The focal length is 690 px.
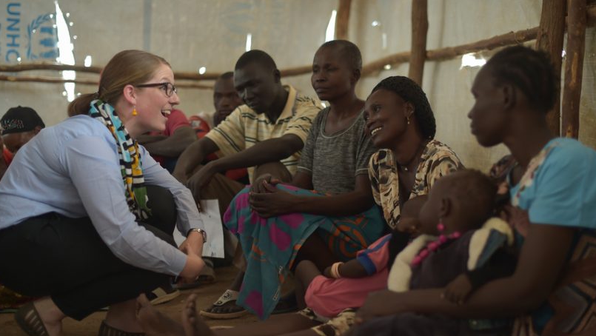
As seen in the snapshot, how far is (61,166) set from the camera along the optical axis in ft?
8.66

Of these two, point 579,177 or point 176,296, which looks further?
point 176,296

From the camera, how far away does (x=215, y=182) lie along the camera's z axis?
161 inches

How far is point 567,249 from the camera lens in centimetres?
166

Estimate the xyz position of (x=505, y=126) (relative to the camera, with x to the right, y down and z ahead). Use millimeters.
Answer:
(546, -110, 1827)

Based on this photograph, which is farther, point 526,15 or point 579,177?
point 526,15

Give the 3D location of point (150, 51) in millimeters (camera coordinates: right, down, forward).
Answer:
(-1365, -1080, 6440)

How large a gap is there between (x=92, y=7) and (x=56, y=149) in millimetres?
4209

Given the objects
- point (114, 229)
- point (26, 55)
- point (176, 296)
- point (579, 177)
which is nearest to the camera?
point (579, 177)

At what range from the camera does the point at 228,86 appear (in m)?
5.05

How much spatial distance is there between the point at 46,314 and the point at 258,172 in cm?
147

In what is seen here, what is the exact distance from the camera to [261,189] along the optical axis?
10.3ft

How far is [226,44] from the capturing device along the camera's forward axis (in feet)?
21.6

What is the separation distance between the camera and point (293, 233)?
9.86ft

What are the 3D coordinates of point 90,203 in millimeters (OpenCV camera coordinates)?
(-763, 129, 2555)

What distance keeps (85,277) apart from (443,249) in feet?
4.92

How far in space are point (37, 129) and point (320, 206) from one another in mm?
2528

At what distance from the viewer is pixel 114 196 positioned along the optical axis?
2556 millimetres

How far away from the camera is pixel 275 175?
148 inches

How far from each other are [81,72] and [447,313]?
5.47 metres

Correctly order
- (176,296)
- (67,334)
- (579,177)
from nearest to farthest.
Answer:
(579,177) < (67,334) < (176,296)

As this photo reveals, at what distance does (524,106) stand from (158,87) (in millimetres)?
1589

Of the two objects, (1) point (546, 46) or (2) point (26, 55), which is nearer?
(1) point (546, 46)
